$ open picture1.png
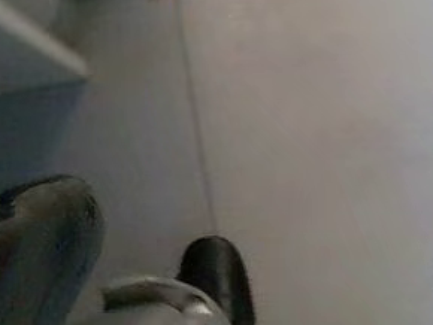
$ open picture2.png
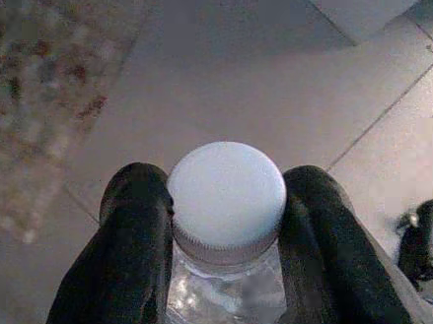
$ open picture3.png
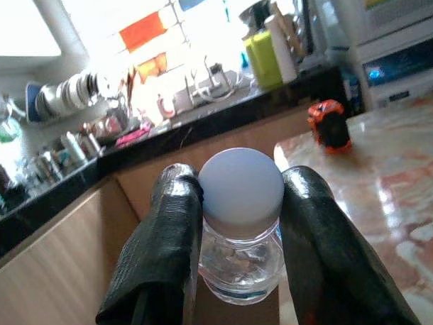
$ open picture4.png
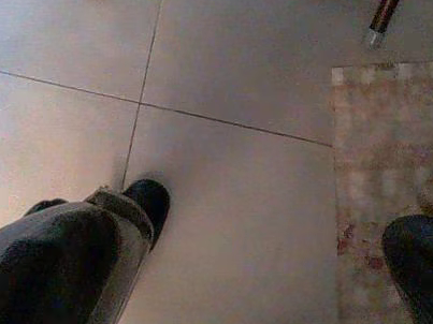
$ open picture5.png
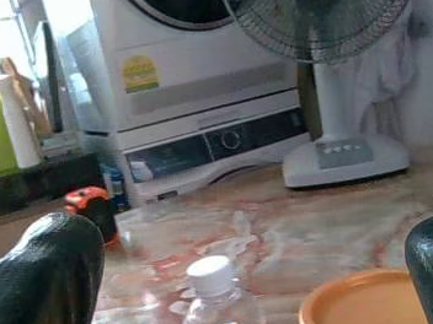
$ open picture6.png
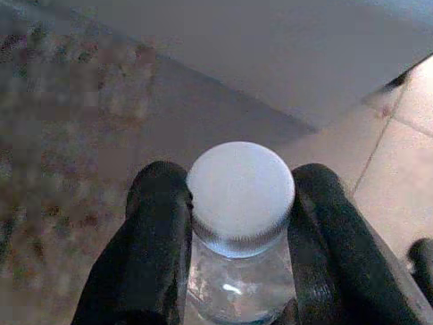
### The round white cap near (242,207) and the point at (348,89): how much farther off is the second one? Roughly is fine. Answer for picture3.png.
roughly 34 in

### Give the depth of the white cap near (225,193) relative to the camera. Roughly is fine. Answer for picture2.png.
roughly 4 in

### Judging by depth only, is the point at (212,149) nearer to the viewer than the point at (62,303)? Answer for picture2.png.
no

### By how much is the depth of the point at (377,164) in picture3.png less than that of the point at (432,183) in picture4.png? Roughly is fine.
6 in

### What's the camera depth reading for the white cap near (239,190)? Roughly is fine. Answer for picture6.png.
roughly 4 in

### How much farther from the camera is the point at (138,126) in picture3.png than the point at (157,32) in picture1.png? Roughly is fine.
36 in

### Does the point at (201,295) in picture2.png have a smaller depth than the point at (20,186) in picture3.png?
yes

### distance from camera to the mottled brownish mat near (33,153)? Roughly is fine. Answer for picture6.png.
roughly 26 in

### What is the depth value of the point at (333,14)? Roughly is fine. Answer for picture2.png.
roughly 24 in

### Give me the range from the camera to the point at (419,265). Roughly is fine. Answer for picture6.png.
roughly 24 in

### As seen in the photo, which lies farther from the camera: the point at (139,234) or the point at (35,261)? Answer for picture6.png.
the point at (35,261)

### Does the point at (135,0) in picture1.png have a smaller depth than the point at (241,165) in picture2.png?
no

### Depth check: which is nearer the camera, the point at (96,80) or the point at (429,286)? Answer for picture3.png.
the point at (429,286)

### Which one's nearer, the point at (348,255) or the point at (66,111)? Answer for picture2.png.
the point at (348,255)

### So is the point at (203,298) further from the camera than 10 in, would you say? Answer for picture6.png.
no

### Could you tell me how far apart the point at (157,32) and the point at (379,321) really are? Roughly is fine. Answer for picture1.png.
roughly 15 in

